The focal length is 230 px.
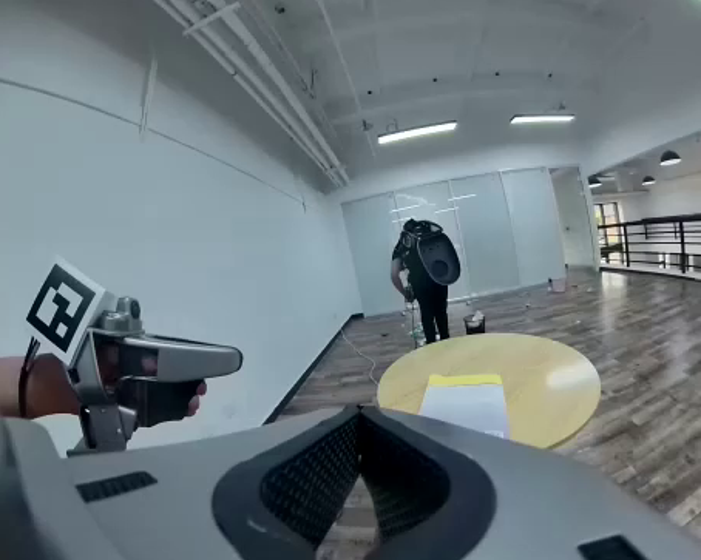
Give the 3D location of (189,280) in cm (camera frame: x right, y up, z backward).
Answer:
(-95.2, 1.0, -123.4)

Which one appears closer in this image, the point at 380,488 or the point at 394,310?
the point at 380,488

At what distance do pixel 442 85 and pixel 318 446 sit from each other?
164.76 inches

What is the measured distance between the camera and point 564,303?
2.458 m

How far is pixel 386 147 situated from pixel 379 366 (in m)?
3.815

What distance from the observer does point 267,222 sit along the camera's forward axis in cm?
220.8

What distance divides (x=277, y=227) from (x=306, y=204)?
3.366 feet

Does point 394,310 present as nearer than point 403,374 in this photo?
No

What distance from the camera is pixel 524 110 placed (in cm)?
310.6

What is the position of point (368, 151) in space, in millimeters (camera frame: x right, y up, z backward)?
(317, 2420, -4120)

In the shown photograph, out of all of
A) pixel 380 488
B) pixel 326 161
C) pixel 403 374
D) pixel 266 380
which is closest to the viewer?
pixel 380 488

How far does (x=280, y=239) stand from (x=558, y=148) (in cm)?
534.8

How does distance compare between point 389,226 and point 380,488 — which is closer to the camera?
point 380,488

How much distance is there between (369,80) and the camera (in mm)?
2601

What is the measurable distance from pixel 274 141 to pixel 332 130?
1.162m

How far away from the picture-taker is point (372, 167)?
13.624ft

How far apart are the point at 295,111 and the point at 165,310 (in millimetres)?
2124

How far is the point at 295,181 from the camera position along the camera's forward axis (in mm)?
3021

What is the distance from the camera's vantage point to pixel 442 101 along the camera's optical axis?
3063 millimetres

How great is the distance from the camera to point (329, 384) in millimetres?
2052

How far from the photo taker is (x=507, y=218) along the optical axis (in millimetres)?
3721

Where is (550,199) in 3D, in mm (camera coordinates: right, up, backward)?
(3770, 1597, -3495)

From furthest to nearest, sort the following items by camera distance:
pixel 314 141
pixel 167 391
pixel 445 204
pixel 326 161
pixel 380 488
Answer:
pixel 445 204
pixel 326 161
pixel 314 141
pixel 167 391
pixel 380 488
